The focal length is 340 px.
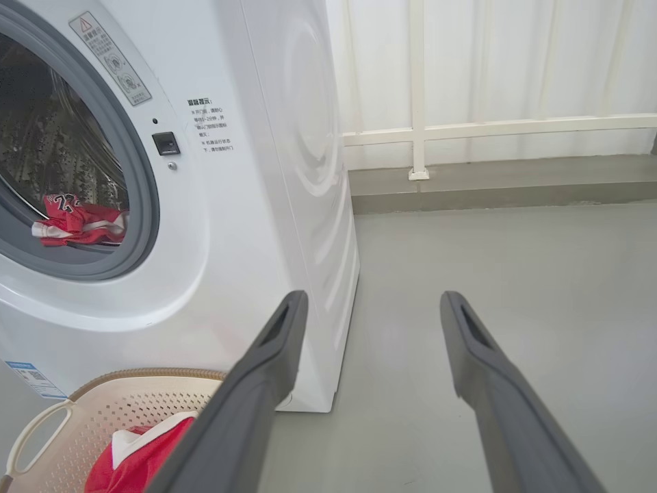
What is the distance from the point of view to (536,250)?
907 millimetres

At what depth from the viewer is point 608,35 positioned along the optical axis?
0.999 metres

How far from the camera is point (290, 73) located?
447 mm

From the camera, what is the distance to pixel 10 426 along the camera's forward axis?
0.705m

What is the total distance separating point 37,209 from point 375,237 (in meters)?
0.826

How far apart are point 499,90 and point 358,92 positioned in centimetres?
50.0

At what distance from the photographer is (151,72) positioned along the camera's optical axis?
12.66 inches

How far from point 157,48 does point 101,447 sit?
0.599 m

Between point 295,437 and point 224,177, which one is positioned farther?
point 295,437

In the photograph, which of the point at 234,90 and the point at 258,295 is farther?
the point at 258,295

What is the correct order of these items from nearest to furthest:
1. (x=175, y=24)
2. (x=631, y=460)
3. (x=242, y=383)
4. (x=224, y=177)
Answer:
1. (x=242, y=383)
2. (x=175, y=24)
3. (x=224, y=177)
4. (x=631, y=460)

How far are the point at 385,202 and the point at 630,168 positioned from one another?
0.902 m

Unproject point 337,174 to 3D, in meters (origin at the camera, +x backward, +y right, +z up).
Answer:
(-0.702, 0.018, 0.147)

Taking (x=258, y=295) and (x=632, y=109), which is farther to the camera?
(x=632, y=109)

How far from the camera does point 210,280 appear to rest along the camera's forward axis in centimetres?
43.9

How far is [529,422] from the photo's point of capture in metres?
0.060

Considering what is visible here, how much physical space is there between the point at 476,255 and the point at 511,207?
34.2 centimetres

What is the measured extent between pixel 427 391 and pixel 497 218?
0.734m

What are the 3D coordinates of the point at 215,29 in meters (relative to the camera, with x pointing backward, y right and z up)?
(-0.293, -0.091, 0.176)

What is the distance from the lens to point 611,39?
100.3 centimetres

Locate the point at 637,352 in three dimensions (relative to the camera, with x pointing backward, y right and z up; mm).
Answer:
(-574, 604, -206)

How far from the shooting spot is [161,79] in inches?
12.69

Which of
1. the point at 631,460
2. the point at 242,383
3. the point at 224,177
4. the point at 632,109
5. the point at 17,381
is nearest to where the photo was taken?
the point at 242,383
